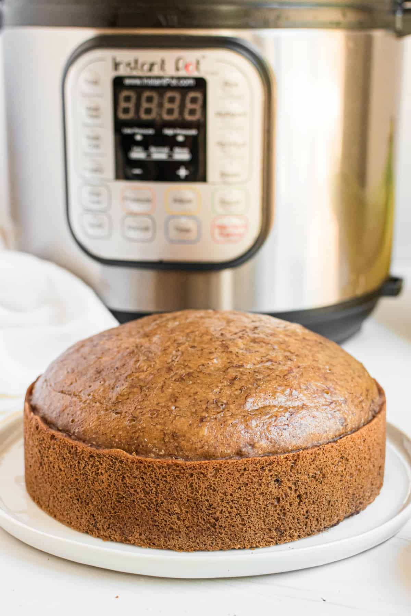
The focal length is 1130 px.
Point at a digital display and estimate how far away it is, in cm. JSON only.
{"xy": [160, 128], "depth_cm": 81.9}
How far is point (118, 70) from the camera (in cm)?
81.7
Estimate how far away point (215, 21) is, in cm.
80.0
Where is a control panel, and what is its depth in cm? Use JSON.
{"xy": [165, 153], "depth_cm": 82.2}
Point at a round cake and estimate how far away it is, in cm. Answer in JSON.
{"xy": [204, 434], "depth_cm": 57.4}
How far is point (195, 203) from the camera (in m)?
0.831
